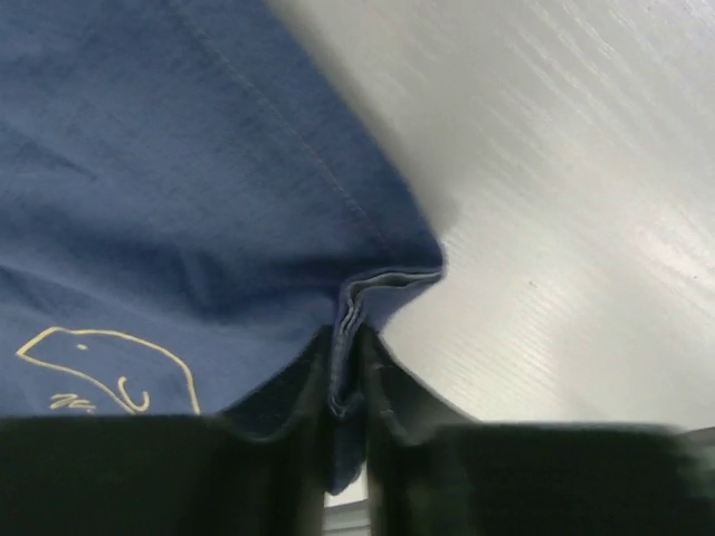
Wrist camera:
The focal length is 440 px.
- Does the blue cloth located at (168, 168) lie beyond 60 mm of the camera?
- Yes
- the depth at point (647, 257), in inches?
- Point (647, 257) sits about 5.4 in away.
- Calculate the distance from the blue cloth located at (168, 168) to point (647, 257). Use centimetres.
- Just about 16.2 cm.
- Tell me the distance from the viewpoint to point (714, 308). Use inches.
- Depth: 5.7 in.
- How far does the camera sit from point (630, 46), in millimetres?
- It's roughly 101 mm from the lens.
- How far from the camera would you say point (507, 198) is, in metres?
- I'd say 0.135 m.
